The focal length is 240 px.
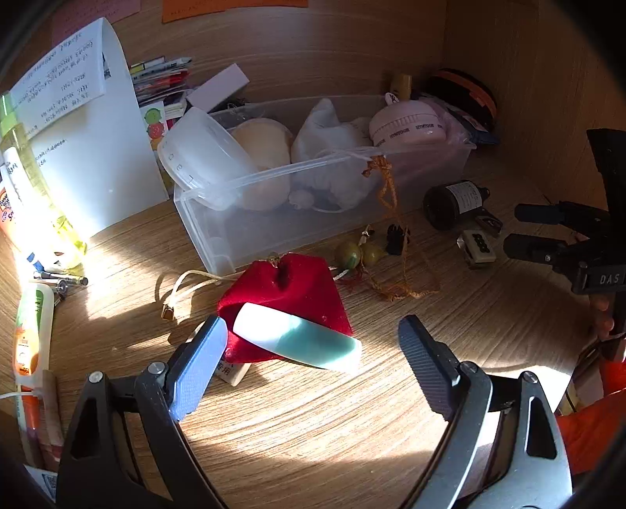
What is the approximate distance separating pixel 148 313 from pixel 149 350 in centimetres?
3.1

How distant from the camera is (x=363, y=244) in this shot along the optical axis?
173 mm

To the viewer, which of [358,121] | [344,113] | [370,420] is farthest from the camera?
[344,113]

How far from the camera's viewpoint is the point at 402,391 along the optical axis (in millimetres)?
118

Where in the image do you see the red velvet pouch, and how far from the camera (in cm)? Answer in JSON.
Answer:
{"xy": [290, 290], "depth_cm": 14.0}

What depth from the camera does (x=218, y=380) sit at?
0.397 feet

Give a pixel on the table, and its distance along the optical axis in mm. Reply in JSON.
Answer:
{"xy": [313, 431], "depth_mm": 105}

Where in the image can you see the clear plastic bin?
(235, 235)

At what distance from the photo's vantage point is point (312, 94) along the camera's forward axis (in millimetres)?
336

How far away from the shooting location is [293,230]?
0.550 ft

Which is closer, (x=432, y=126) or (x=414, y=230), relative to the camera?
(x=432, y=126)

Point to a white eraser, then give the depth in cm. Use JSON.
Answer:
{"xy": [231, 370], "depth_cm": 11.7}

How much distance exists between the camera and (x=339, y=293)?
162 millimetres

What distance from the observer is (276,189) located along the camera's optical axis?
13.2 cm

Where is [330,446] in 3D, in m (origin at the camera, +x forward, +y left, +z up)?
(0.098, -0.010, -0.103)

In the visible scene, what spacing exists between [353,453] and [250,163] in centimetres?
17.8

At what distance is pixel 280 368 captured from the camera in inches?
5.05

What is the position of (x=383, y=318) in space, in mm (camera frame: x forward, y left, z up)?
(150, -46, -42)

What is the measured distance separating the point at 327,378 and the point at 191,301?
0.106 meters

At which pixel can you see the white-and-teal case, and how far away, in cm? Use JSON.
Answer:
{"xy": [297, 338], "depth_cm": 12.4}

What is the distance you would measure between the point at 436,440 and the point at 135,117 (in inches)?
13.40

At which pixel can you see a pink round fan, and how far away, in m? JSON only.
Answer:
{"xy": [407, 125], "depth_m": 0.144}
